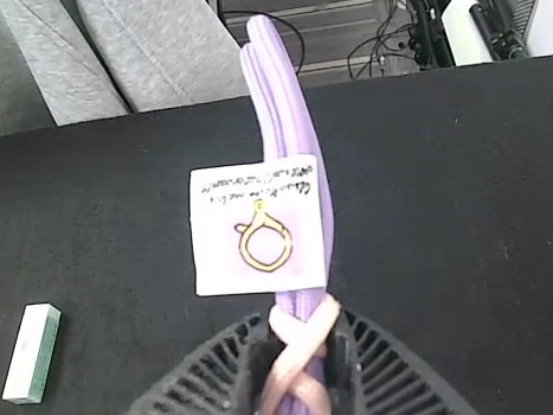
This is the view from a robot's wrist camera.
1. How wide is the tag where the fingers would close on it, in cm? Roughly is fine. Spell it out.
three centimetres
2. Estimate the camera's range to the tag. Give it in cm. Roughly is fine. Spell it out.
thirteen centimetres
